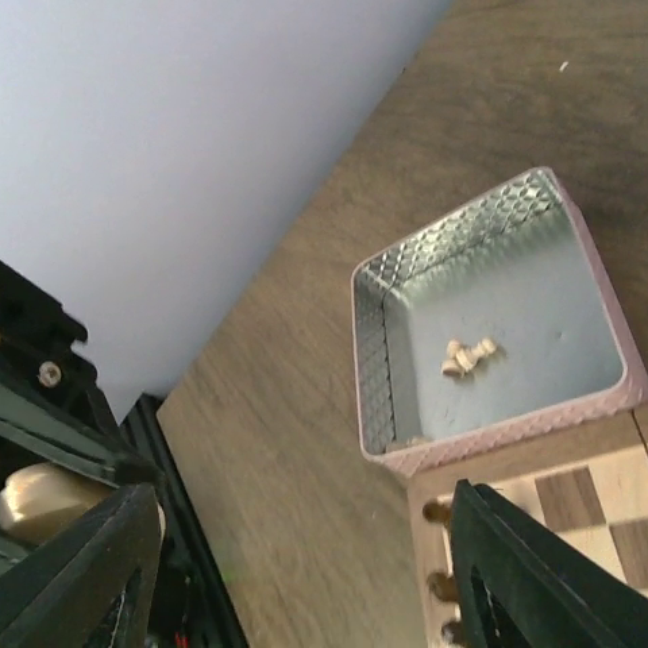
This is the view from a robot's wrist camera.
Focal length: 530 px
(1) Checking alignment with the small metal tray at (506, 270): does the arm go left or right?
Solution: Right.
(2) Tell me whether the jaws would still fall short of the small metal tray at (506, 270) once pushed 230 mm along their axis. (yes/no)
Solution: Yes.
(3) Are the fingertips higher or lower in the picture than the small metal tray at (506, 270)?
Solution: Lower.
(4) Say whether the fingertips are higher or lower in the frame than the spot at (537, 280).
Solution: Lower.
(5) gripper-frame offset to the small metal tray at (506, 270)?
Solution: Right 154 mm, down 60 mm, forward 308 mm.
